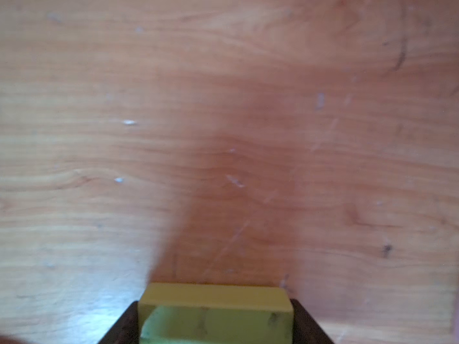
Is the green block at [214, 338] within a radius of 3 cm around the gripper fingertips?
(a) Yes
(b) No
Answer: a
